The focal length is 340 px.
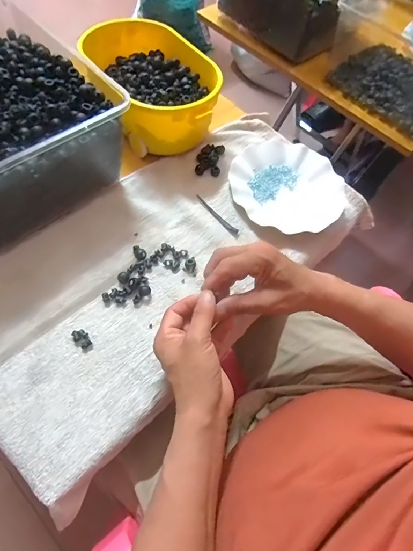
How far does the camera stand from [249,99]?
1642mm

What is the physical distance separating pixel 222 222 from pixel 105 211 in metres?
0.175

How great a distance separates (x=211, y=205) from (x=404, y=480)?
404 mm

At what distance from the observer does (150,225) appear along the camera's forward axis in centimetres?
49.2

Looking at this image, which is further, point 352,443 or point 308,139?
point 308,139

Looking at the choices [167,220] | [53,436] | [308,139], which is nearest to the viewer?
[53,436]

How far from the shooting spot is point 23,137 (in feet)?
1.312

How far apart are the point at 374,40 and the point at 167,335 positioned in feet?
2.932

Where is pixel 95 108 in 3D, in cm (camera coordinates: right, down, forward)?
(-13.8, -20.7, 41.8)

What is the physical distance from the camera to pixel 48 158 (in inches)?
15.38

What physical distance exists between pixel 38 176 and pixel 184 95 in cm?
26.5

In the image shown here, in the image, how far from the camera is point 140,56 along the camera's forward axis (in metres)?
0.570

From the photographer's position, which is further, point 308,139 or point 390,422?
point 308,139

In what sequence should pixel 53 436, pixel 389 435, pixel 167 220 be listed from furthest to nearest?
pixel 167 220 > pixel 53 436 > pixel 389 435

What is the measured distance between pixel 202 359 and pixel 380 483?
17.4 cm

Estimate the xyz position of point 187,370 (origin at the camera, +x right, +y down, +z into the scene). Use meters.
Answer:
(-0.018, 0.091, 0.323)

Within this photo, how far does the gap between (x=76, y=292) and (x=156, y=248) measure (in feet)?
0.391

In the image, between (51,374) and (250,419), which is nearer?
(51,374)

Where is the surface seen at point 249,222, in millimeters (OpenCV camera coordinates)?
(63, -78, 493)

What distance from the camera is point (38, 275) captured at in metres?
0.442

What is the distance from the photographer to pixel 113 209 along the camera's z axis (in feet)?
1.654

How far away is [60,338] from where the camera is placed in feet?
1.316

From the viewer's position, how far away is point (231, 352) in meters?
0.591
